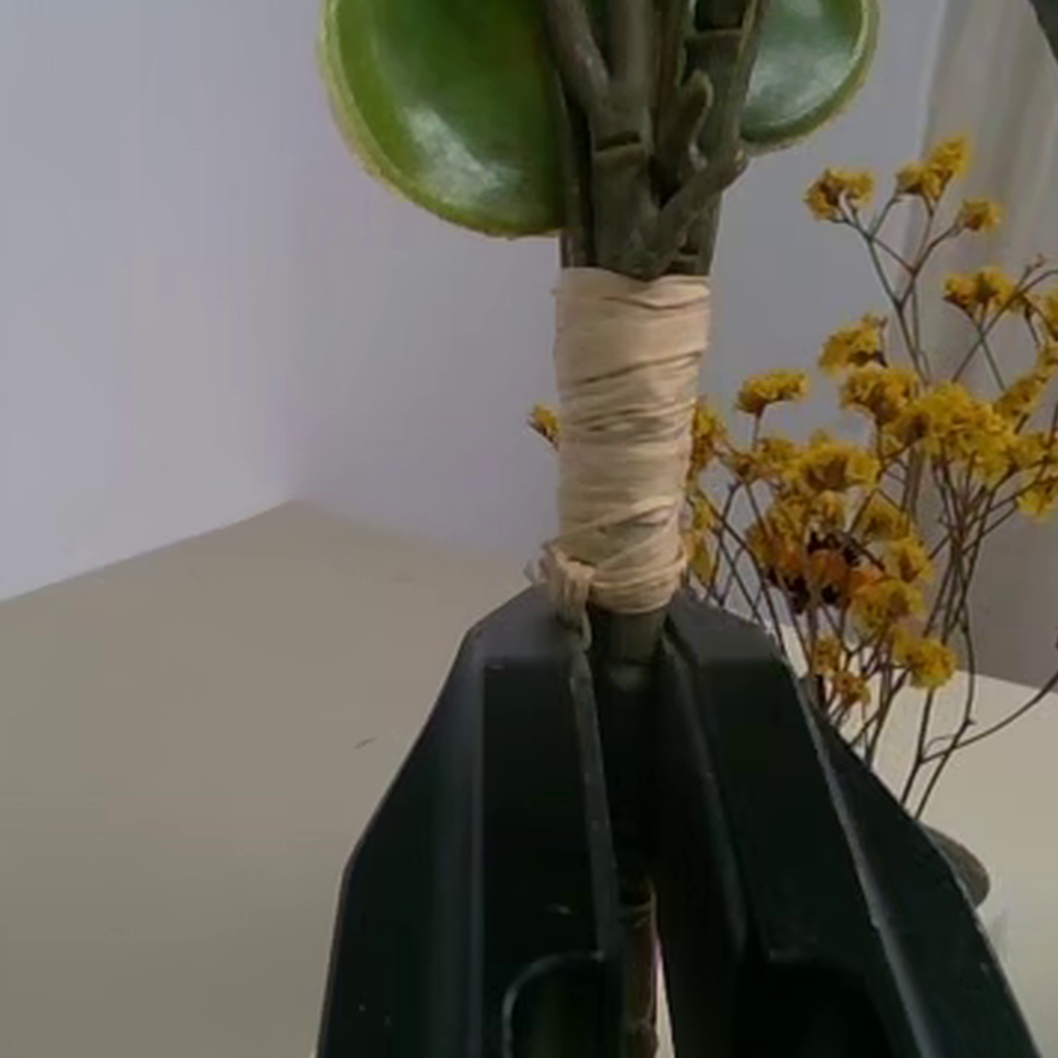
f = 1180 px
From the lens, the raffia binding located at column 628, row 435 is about 8.7 cm away.
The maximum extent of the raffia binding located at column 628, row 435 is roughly 2.4 cm.
